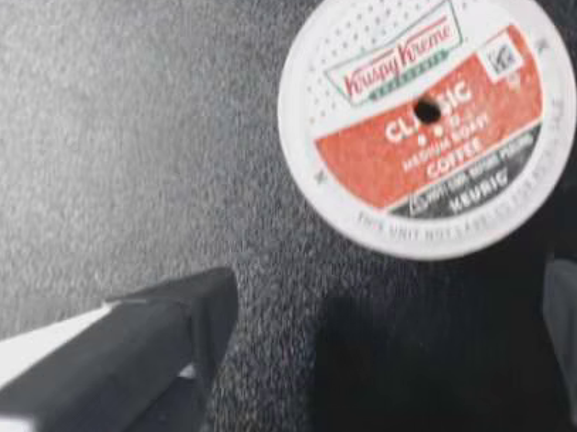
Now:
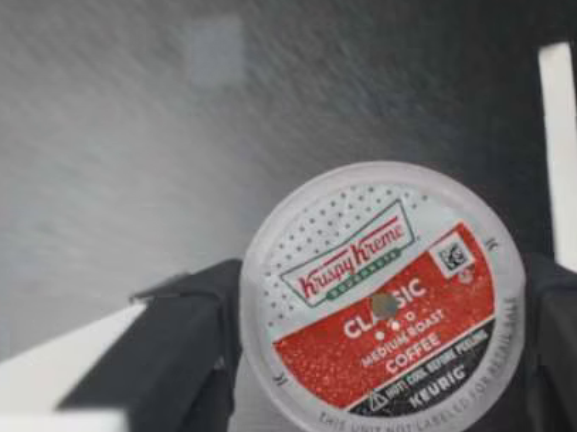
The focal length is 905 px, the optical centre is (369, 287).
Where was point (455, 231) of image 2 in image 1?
moved
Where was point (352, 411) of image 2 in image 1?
moved
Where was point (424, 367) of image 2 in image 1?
moved
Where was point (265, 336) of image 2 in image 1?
moved
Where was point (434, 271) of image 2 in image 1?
moved
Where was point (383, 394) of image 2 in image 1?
moved
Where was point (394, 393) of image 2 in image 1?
moved
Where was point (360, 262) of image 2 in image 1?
moved
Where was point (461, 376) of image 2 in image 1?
moved
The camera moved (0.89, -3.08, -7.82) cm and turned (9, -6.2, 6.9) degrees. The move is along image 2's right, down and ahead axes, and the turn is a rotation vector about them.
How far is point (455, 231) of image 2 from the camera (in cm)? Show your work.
Same point in image 1: it moved, so can't triangulate
Estimated depth ~ 11.9 cm
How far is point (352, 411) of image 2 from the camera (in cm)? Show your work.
Same point in image 1: it moved, so can't triangulate
Estimated depth ~ 12.2 cm
